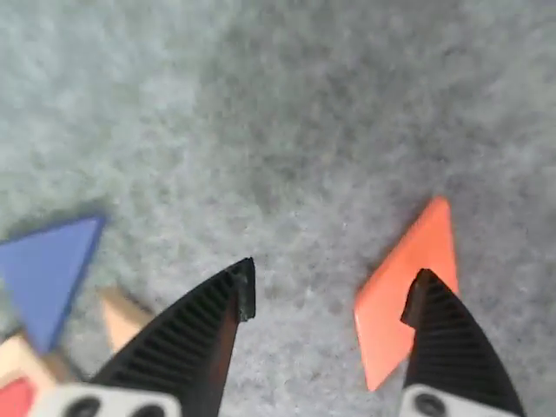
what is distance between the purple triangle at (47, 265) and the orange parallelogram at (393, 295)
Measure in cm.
12.6 centimeters

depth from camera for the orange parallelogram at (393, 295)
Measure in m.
0.138 meters

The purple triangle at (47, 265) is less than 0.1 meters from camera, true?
nope

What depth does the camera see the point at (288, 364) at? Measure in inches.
6.2 inches

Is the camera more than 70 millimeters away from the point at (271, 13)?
yep

